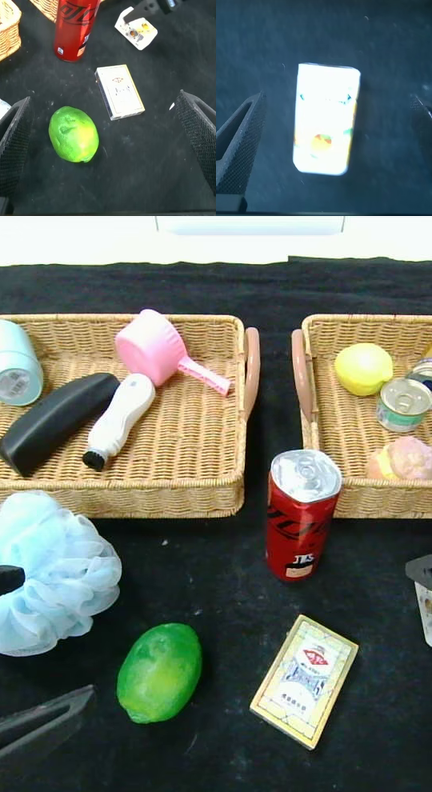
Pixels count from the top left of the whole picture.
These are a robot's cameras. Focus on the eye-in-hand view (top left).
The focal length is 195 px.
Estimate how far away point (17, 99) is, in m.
0.30
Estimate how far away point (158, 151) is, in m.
0.34
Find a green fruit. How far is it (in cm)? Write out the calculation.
Position in the image: (74, 134)
Opposite edges: (73, 107), (73, 162)
Apparent size = 162 - 107 = 55 px
Real size ≈ 7.3 cm
Depth = focal length × real size / apparent size = 195 × 7.3 / 55 = 25.9 cm
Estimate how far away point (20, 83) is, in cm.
31.7
